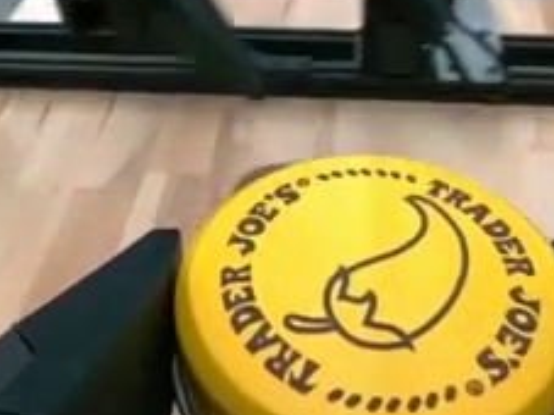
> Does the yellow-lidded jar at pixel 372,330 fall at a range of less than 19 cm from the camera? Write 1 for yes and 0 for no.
1
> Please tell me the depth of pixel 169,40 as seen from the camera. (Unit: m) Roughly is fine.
0.31 m
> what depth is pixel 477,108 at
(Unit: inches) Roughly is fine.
24 in
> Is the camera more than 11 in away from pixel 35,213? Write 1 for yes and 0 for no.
1
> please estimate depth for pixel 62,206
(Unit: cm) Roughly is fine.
54 cm
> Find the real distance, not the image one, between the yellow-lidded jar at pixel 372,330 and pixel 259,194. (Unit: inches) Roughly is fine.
1 in
